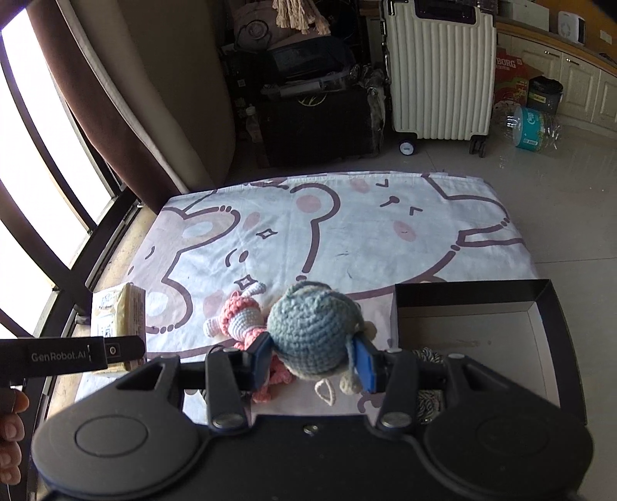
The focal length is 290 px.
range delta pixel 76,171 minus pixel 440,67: -17.0 centimeters.
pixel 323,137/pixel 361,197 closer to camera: Pixel 361,197.
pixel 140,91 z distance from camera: 39.3 centimeters.
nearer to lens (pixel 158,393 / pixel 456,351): Pixel 158,393.
